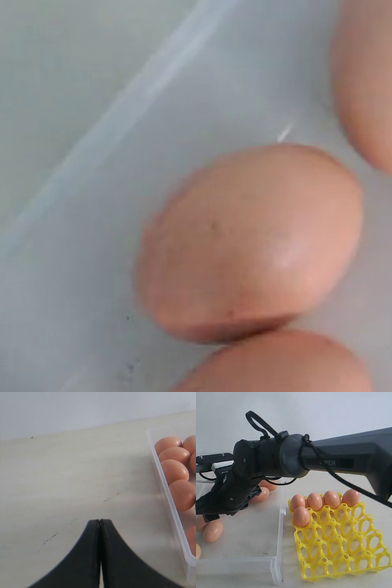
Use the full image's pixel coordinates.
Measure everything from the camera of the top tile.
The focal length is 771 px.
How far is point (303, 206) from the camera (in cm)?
16.5
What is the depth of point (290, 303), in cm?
16.3
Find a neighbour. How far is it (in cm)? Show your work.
Pixel: (251, 242)
Endpoints: (135, 273), (363, 209)
Size in pixels = sqrt((363 - 135)^2 + (273 - 209)^2) = 237 px
Actual size: about 5.5 cm
Depth = focal length * actual size / size in pixels = 771 * 5.5 / 237 = 17.9 cm
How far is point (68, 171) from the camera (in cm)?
23.6
